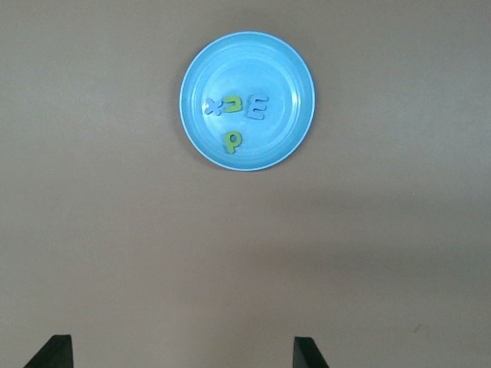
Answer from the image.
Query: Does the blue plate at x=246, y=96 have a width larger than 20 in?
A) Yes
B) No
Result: B
